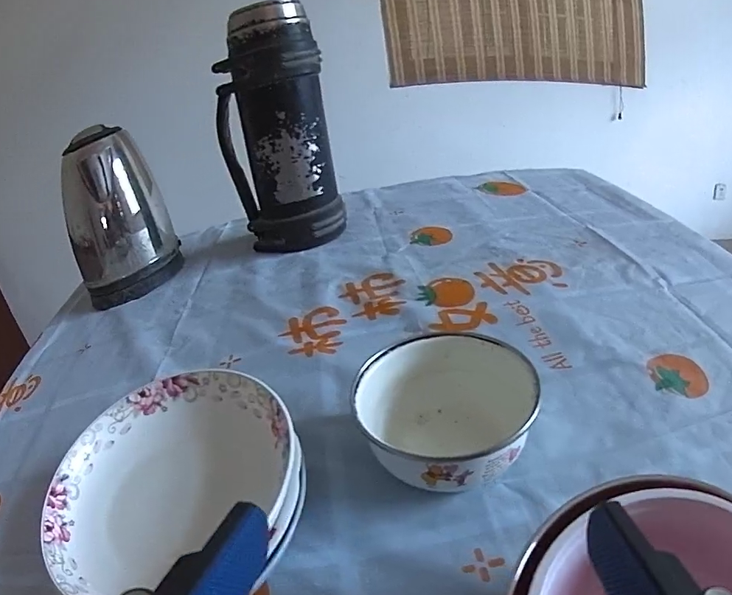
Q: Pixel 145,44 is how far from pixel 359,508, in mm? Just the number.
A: 1960
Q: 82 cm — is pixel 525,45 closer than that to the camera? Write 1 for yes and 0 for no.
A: 0
